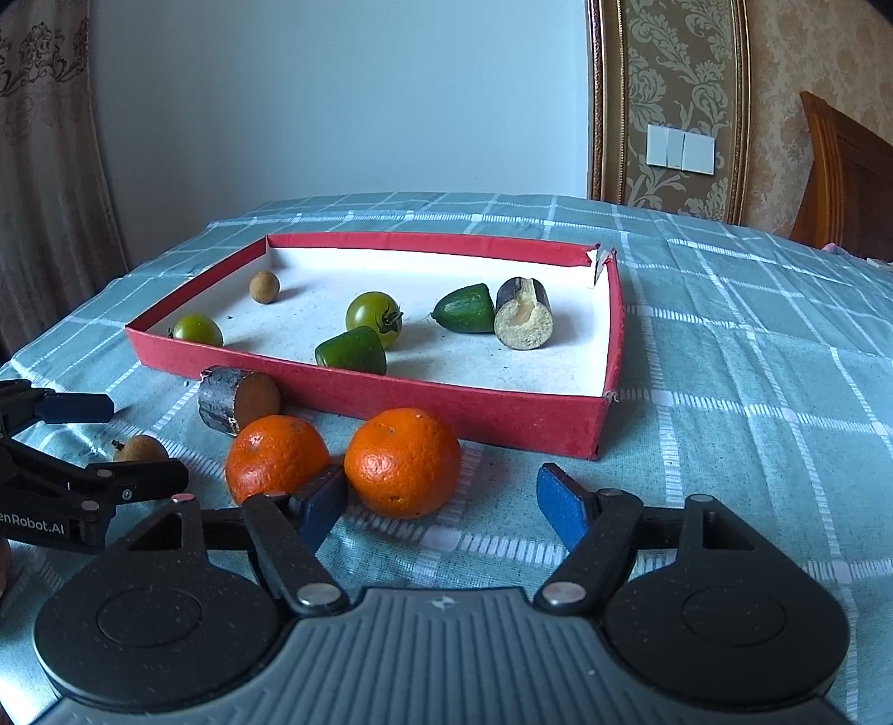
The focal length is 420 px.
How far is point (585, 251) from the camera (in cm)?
30.1
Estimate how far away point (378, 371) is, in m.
0.21
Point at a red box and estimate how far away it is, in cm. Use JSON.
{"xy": [559, 424], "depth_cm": 16.5}
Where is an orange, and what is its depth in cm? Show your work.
Position in the image: (401, 459)
Edge pixels: (357, 493), (452, 433)
Span in the image = √((452 − 357)² + (493 − 433)²) = 112 px
Real span ≈ 4.0 cm
Depth = focal length × real span / span in the image = 420 × 4.0 / 112 = 15.0 cm
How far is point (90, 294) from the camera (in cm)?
82.0
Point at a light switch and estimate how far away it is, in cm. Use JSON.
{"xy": [699, 159], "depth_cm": 69.2}
